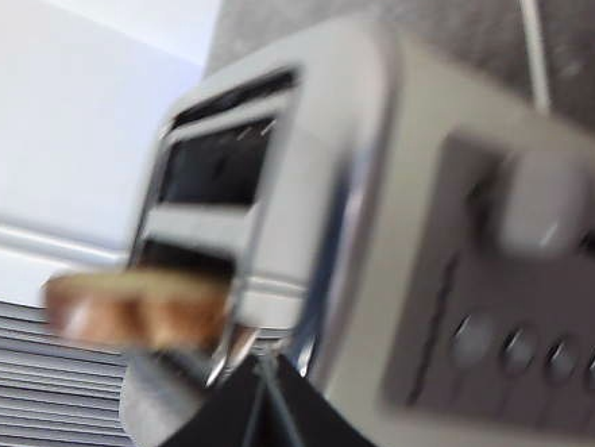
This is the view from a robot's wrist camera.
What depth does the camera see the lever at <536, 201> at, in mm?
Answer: Approx. 178 mm
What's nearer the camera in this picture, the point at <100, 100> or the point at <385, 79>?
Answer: The point at <385, 79>
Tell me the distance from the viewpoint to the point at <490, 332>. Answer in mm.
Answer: Approx. 193 mm
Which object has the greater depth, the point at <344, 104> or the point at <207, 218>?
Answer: The point at <207, 218>
